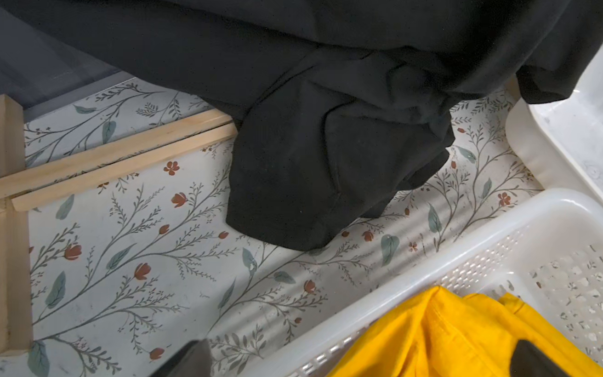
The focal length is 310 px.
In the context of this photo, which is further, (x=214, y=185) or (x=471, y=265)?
(x=214, y=185)

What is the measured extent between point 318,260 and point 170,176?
0.618ft

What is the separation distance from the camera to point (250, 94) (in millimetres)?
293

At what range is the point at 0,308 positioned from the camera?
0.318 m

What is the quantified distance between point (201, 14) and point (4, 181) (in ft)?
0.837

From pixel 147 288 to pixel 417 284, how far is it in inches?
10.14

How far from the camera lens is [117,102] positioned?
425mm

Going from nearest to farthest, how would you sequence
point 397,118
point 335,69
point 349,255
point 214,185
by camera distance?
point 335,69 → point 397,118 → point 349,255 → point 214,185

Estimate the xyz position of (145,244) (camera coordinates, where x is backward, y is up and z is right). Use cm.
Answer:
(-34.8, -5.2, -15.3)

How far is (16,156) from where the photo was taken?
39.1cm

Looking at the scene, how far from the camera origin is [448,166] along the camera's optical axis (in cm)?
34.9

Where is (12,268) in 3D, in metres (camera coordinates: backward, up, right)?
(-0.338, -0.068, -0.258)

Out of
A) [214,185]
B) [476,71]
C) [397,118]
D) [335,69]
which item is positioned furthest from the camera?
[214,185]

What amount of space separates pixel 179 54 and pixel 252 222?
15.4cm

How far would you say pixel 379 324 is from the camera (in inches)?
8.09

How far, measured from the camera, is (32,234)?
364 millimetres

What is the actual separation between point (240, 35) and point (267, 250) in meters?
0.191

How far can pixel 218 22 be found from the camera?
0.760 feet

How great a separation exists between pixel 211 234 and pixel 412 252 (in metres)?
0.212

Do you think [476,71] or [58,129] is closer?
[476,71]

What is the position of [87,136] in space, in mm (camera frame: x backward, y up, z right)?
(-408, 57, -241)

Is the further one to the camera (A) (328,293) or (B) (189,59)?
(A) (328,293)

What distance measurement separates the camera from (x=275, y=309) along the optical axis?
0.309m
